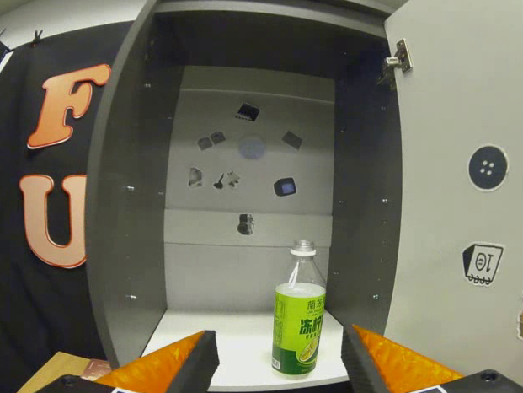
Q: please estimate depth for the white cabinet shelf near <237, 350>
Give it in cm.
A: 35.8
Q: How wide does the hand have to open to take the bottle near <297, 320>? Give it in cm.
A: 5.8
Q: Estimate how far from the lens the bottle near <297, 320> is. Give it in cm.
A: 27.9
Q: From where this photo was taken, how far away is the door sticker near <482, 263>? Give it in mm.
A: 187
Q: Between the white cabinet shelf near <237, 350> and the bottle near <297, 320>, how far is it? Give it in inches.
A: 6.1
